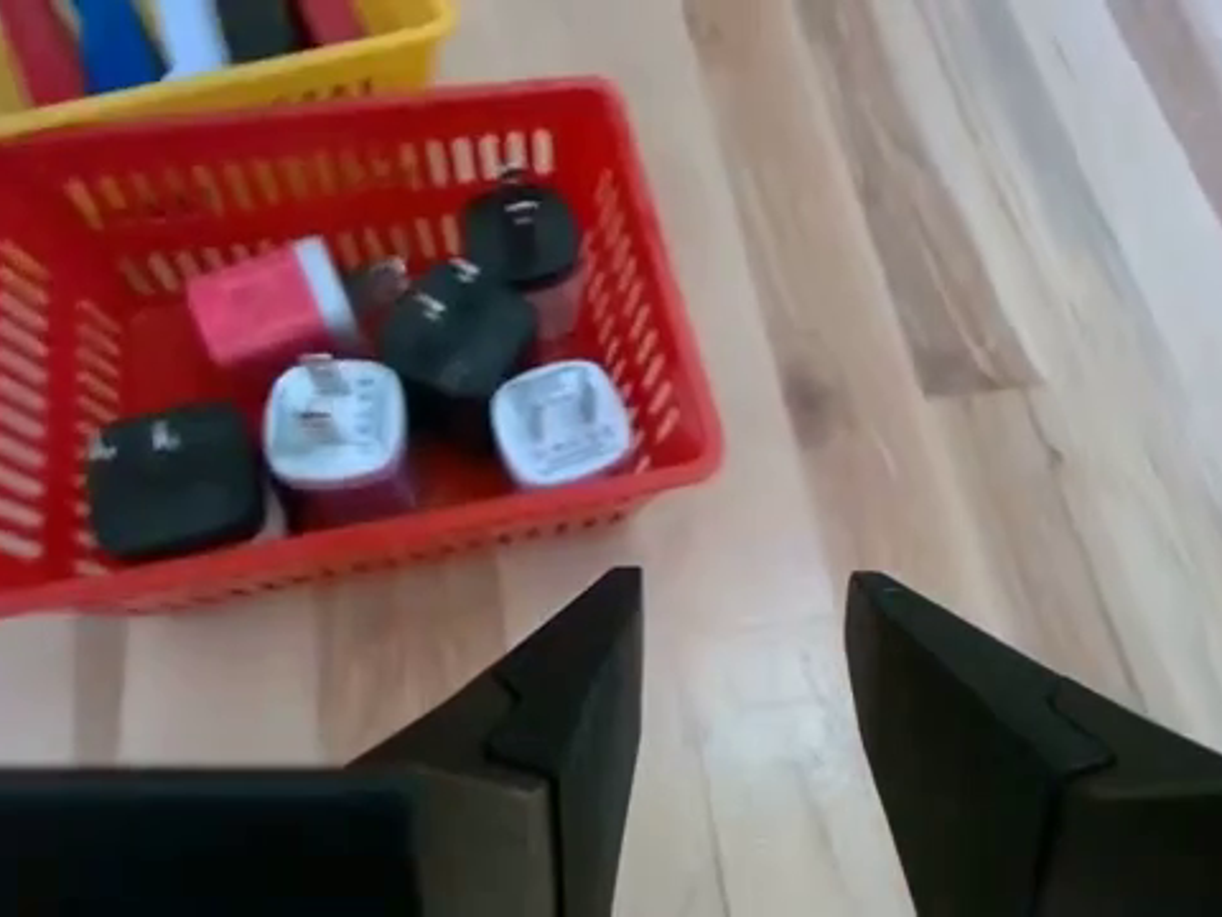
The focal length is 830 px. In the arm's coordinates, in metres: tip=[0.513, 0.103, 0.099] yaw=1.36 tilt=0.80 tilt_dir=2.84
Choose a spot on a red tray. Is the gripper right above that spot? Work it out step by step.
Red tray: pixel (8, 551)
Going straight down, the gripper lands at: (673, 721)
Offset right in the image ≈ -0.140 m
Offset up in the image ≈ 0.023 m
Image right, in the arm's axes = (cos(yaw), sin(yaw)) = (cos(1.36), sin(1.36)) = (0.209, 0.978)
Image up, in the arm's axes = (-sin(yaw), cos(yaw)) = (-0.978, 0.209)
Move = offset right * image right + offset up * image up = -0.140 * (0.209, 0.978) + 0.023 * (-0.978, 0.209) = (-0.052, -0.132) m
New position = tip + move = (0.513, 0.103) + (-0.052, -0.132) = (0.461, -0.029) m
Length of the move = sqrt((-0.052)^2 + (-0.132)^2) = 0.142 m
Lined up (within 0.02 m)? 0.142 >= 0.02, so no
